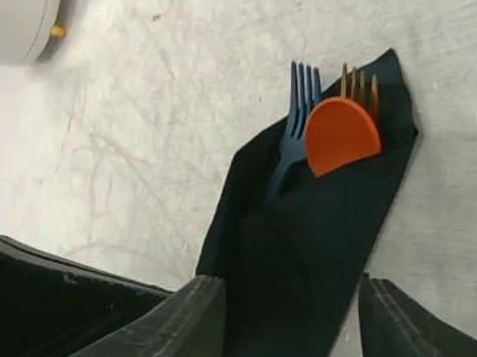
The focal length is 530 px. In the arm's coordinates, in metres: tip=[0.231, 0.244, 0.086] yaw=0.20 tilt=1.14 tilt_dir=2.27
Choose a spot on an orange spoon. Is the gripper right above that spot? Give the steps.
Orange spoon: pixel (340, 137)
Going straight down, the gripper lands at: (440, 271)
Offset right in the picture ≈ -0.037 m
Offset up in the picture ≈ 0.058 m
Picture right, in the arm's axes = (cos(yaw), sin(yaw)) = (cos(0.20), sin(0.20)) = (0.980, 0.199)
Picture up, in the arm's axes = (-sin(yaw), cos(yaw)) = (-0.199, 0.980)
Move = offset right × picture right + offset up × picture up = -0.037 × (0.980, 0.199) + 0.058 × (-0.199, 0.980) = (-0.048, 0.049) m
New position = tip + move = (0.231, 0.244) + (-0.048, 0.049) = (0.183, 0.293) m
Distance to move = √((-0.048)² + 0.049²) = 0.069 m
Lined up (within 0.02 m)? 0.069 ≥ 0.02, so no
